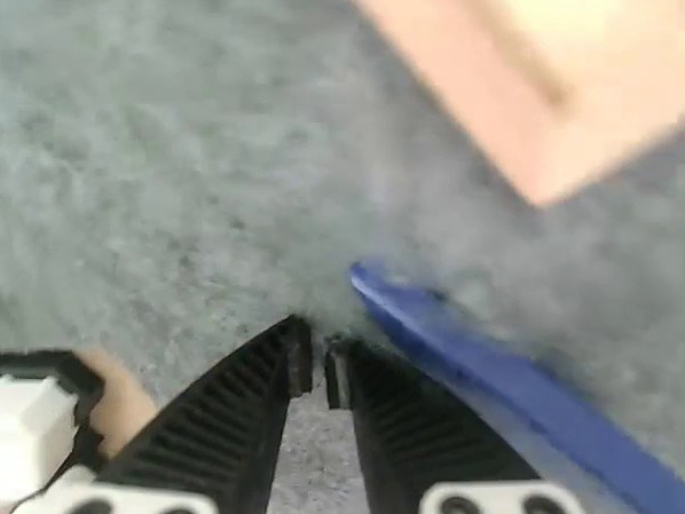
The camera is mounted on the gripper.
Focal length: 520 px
Can you measure point x=225, y=109 to point x=449, y=481? Give it in m. Answer: 0.073 metres
What's the straight distance from point x=655, y=268 over to point x=546, y=281? Give it in m. Answer: 0.019 metres
Report the depth value at point x=655, y=268. Give it in m. Answer: 0.098 metres
